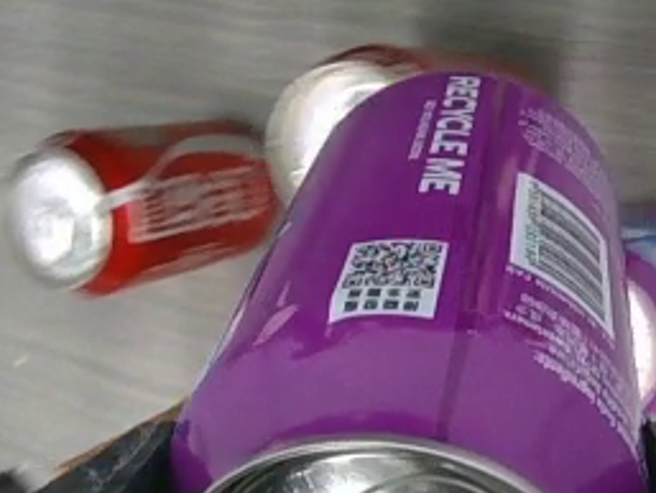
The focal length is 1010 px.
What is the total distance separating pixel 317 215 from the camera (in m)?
0.15

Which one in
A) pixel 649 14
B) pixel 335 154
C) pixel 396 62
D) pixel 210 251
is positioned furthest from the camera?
pixel 210 251

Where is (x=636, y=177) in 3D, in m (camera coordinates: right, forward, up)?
(0.122, 0.389, 0.027)

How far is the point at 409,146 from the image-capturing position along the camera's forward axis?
158 mm

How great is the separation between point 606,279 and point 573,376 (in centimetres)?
3.0

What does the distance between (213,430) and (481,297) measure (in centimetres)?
3.6

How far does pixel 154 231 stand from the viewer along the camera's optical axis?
392 mm

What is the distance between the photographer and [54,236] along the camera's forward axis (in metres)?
0.39

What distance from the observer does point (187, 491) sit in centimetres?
12.3

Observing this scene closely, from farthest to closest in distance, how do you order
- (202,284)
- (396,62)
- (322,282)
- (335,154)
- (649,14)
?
(202,284)
(649,14)
(396,62)
(335,154)
(322,282)

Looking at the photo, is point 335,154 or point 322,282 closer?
point 322,282

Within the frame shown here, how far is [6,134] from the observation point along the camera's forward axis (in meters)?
0.55

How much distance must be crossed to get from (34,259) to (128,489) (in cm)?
29.7

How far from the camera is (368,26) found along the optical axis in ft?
1.44

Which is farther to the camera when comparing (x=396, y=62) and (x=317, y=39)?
(x=317, y=39)

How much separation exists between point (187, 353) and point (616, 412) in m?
0.41

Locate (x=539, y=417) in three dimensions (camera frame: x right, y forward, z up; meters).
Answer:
(0.024, 0.111, -0.019)

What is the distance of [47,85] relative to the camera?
0.53m

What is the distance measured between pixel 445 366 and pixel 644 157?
299 millimetres

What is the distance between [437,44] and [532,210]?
0.29 m

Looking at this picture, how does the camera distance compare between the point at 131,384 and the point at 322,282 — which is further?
the point at 131,384

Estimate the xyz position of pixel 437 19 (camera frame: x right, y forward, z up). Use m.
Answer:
(0.046, 0.422, 0.094)

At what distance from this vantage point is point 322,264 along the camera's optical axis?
133 mm
